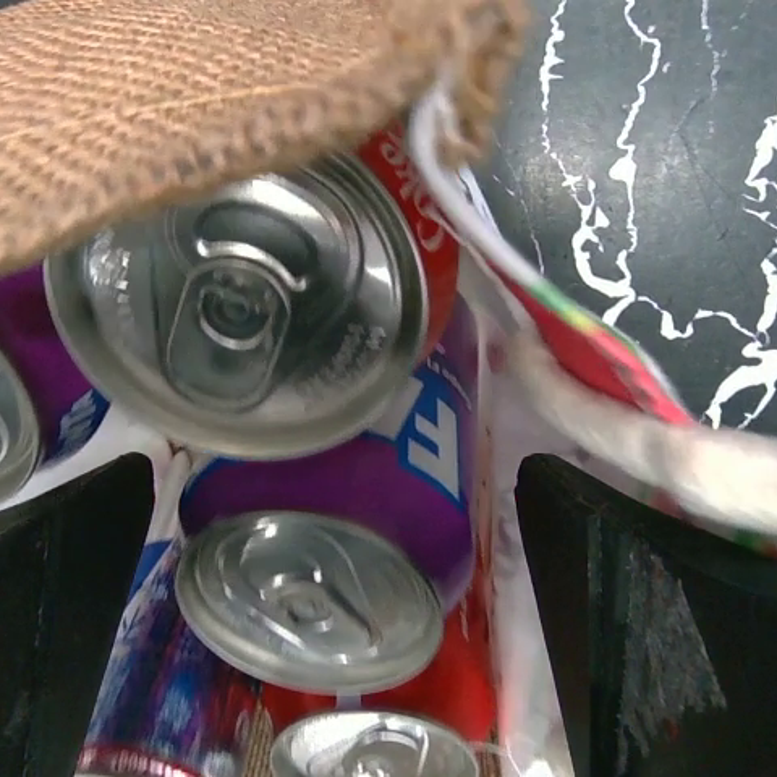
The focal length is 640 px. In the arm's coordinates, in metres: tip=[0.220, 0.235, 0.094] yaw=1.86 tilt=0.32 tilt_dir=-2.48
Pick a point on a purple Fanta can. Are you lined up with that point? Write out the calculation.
Purple Fanta can: at (399, 481)
Spot straight below the gripper: (335, 466)
Error right in the image ≈ 0.016 m
Error up in the image ≈ 0.017 m (as if seen from straight overhead; perspective puts the point's pixel below the landing spot)
Image right, in the arm's axes = (cos(yaw), sin(yaw)) = (cos(1.86), sin(1.86)) = (-0.285, 0.958)
Image up, in the arm's axes = (-sin(yaw), cos(yaw)) = (-0.958, -0.285)
Move = error right × image right + error up × image up = 0.016 × (-0.285, 0.958) + 0.017 × (-0.958, -0.285) = (-0.021, 0.010) m
New position = tip + move = (0.220, 0.235) + (-0.021, 0.010) = (0.199, 0.245) m
Length of the move = √((-0.021)² + 0.010²) = 0.023 m
Lined up (within 0.02 m)? 0.023 ≥ 0.02, so no
